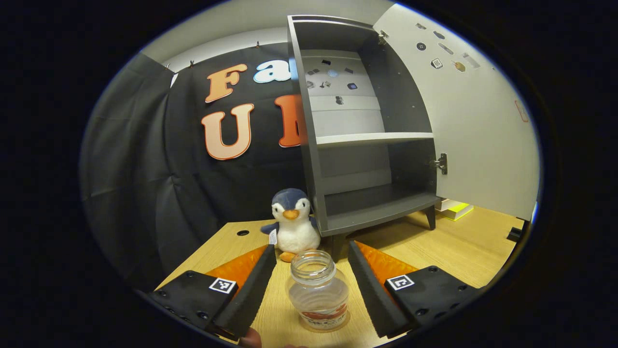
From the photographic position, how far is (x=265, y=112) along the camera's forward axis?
2.294 feet

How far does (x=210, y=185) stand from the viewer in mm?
736

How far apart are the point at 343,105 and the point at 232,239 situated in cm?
76.4

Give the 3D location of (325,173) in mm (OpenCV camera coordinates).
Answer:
(64, -10, 553)

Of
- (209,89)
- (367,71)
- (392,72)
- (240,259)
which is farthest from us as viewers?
(209,89)

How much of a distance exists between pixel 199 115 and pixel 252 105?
0.345 metres

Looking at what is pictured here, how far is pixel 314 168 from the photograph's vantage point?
0.289 m

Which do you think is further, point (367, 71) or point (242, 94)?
point (242, 94)

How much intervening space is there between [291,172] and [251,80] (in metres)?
0.655

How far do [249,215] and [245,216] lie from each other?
0.092 ft

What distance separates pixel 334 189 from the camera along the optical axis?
0.564m

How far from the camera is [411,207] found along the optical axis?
0.312m

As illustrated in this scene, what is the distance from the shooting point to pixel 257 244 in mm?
490

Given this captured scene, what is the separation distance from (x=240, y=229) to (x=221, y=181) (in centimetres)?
31.1

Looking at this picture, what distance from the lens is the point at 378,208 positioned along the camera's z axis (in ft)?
1.193

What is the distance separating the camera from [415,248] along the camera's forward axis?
0.986ft

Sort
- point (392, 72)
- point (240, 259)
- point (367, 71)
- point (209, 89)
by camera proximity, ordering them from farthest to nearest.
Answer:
point (209, 89), point (367, 71), point (392, 72), point (240, 259)

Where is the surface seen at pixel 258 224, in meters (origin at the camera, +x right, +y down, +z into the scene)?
(-0.243, 0.270, 0.700)

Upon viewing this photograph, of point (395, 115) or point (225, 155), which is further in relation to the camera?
point (225, 155)

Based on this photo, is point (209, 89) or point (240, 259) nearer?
point (240, 259)

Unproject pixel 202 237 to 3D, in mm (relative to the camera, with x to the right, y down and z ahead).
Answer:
(-655, 432, 724)

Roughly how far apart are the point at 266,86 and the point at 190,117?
0.501m

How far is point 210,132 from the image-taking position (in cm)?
69.0
